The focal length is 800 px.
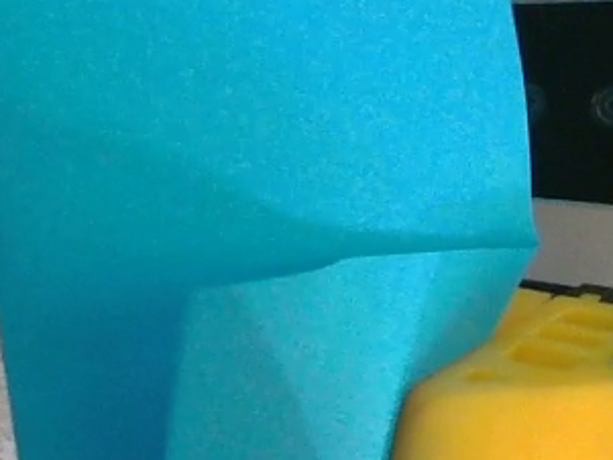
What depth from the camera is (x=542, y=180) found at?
0.178 m

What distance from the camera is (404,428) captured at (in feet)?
0.320

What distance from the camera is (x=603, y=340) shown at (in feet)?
0.405

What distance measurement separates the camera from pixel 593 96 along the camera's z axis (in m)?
0.171

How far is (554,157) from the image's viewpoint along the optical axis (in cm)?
17.7

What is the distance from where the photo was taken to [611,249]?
178 mm

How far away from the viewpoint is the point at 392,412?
94 mm

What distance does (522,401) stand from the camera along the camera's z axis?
0.102 m

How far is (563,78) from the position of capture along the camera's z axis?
0.570 feet
